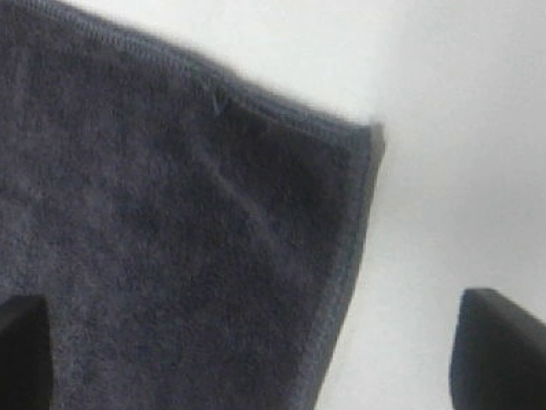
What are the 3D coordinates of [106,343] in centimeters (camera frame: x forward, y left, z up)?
(24.2, 5.8, -4.8)

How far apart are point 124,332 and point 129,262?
2.5cm

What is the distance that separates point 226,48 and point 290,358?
0.319 ft

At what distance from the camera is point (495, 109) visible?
18.3 cm

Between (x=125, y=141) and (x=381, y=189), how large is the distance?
8.8 centimetres

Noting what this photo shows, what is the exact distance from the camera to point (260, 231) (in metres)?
0.212

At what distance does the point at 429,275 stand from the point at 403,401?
38mm

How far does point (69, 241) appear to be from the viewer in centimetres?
24.4

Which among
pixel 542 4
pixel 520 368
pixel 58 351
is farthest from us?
pixel 58 351

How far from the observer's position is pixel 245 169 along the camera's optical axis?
0.211 metres

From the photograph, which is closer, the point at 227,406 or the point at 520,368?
the point at 520,368

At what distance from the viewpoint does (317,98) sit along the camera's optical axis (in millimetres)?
201

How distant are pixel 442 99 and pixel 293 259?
63 millimetres

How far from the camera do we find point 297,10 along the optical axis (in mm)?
200

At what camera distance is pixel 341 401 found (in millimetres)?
212

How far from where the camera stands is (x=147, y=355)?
0.236m

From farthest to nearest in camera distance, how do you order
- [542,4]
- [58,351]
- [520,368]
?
[58,351], [542,4], [520,368]

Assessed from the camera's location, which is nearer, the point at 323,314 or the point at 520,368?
the point at 520,368

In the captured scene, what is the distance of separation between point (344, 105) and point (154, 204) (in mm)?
72

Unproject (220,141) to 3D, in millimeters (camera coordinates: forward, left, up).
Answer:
(213, 16, 20)

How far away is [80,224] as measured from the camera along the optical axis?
0.241 m

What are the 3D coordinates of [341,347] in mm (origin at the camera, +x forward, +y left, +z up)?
(210, -20, -42)

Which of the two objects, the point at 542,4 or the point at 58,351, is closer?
the point at 542,4
